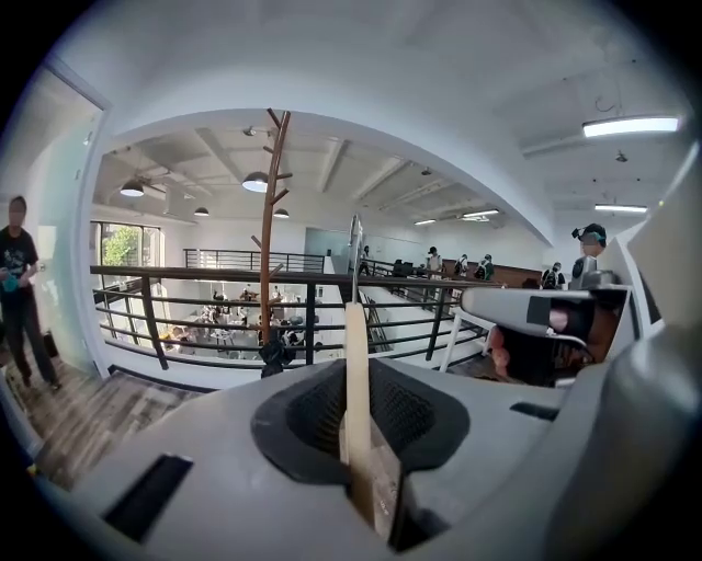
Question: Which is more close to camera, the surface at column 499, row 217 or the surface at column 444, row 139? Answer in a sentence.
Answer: Of the surface at column 499, row 217 and the surface at column 444, row 139, the lower depth value goes to the surface at column 444, row 139.

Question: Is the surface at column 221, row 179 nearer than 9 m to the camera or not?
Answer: yes

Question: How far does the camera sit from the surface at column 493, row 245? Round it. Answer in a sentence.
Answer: From where the picture was taken, the surface at column 493, row 245 is about 5.1 m away.

